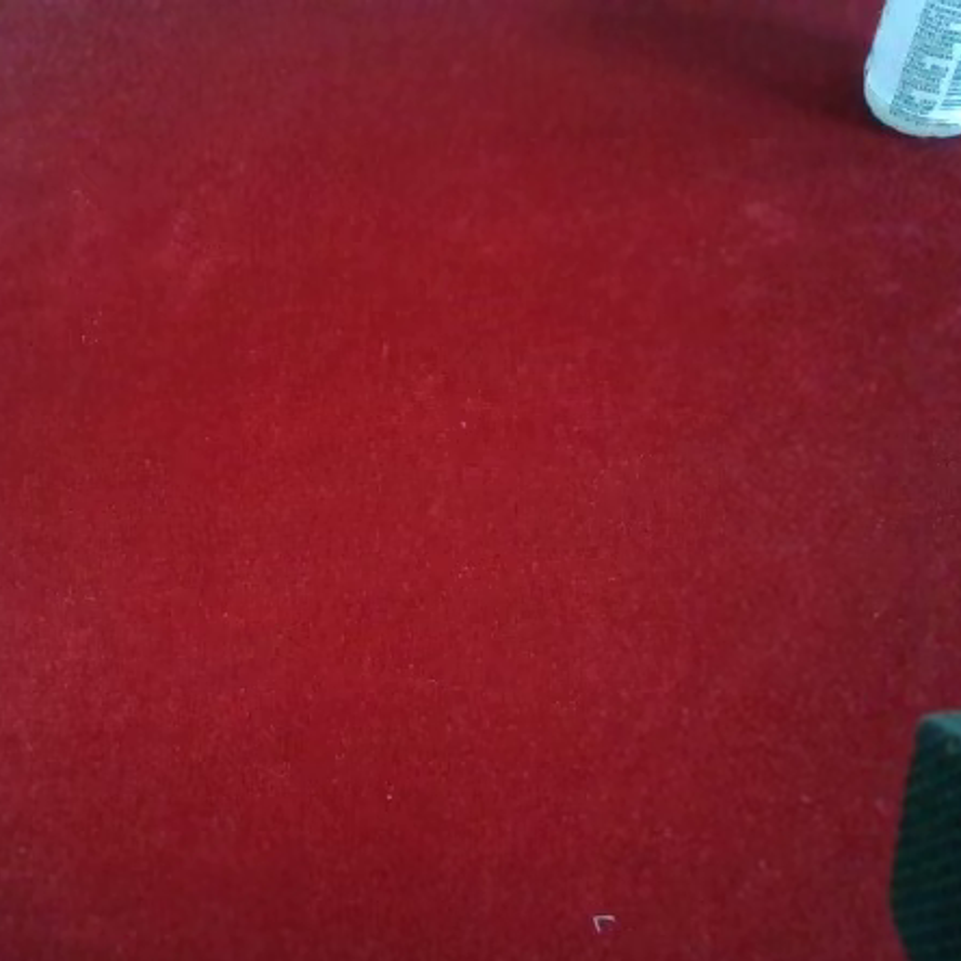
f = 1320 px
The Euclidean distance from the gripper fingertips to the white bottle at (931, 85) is 44.6cm.
